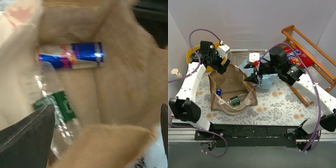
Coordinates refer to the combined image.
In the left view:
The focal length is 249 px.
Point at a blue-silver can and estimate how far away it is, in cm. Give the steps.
Position in the image: (71, 55)
Endpoints: (38, 58), (104, 54)
Size in the image = √((104 - 38)² + (58 - 54)²) = 66 px
Physical size ≈ 12.7 cm
Distance from the camera = focal length × physical size / size in the image = 249 × 12.7 / 66 = 47.9 cm
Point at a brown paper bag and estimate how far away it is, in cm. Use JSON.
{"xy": [128, 63], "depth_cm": 48.0}
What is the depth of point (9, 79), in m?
0.415
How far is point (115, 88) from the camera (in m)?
0.506
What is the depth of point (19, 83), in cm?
44.8
